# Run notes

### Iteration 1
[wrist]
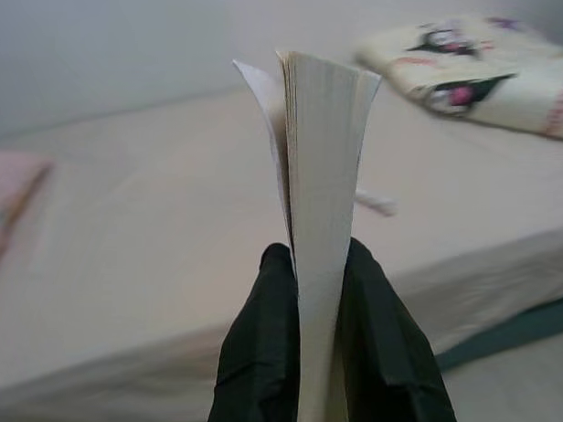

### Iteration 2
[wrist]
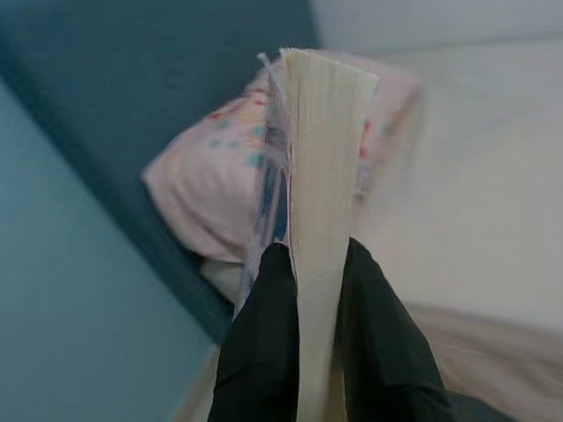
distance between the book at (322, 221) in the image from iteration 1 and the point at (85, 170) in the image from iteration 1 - 100.8 cm
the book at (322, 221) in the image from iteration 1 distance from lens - 7.8 cm
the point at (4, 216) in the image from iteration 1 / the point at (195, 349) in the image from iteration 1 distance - 56.2 cm
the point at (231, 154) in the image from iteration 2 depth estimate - 64.5 cm
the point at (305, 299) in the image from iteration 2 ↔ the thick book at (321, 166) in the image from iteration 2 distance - 2.8 cm
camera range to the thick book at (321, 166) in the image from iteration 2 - 8.2 cm
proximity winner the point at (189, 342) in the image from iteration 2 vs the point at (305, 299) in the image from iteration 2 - the point at (305, 299) in the image from iteration 2
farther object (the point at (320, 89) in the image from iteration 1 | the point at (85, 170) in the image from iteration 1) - the point at (85, 170) in the image from iteration 1
